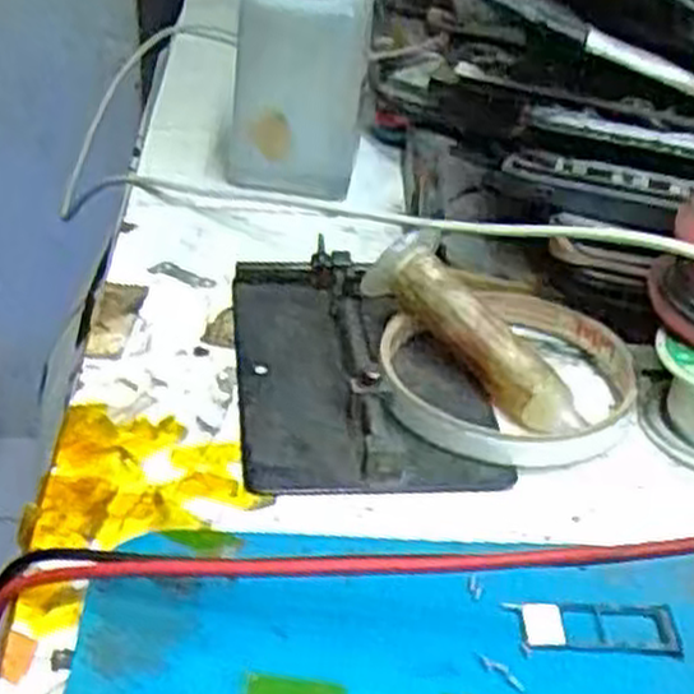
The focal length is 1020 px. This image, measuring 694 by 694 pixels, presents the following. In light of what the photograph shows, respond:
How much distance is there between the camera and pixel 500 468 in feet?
0.982

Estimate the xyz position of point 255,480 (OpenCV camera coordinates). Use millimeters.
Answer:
(-26, 38, 289)

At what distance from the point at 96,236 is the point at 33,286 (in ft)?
0.554

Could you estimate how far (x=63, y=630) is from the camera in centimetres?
24.0

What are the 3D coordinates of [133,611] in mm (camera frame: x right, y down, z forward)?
(-52, 65, 246)

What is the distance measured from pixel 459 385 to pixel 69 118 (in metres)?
1.269

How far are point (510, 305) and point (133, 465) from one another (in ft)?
0.489

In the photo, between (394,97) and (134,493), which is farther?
(394,97)

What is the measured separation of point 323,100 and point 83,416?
0.626 ft

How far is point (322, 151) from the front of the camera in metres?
0.451

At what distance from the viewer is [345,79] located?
425mm

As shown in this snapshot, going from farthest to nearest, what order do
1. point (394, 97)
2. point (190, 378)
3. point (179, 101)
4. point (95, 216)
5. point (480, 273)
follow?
point (95, 216) > point (179, 101) > point (394, 97) > point (480, 273) > point (190, 378)

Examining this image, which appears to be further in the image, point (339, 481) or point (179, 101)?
point (179, 101)

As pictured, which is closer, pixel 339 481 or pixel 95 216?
pixel 339 481

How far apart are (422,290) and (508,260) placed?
0.156 ft

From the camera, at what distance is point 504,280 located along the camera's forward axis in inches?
14.52

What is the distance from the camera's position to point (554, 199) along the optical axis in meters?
0.366

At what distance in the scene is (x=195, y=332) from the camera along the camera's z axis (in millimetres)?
353

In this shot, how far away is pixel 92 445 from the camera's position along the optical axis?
297 mm

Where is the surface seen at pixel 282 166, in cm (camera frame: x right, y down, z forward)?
(-2.8, -7.9, 45.0)

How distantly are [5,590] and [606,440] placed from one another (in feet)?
0.573

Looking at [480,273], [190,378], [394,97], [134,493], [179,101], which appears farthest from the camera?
[179,101]

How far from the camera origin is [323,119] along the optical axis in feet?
1.450
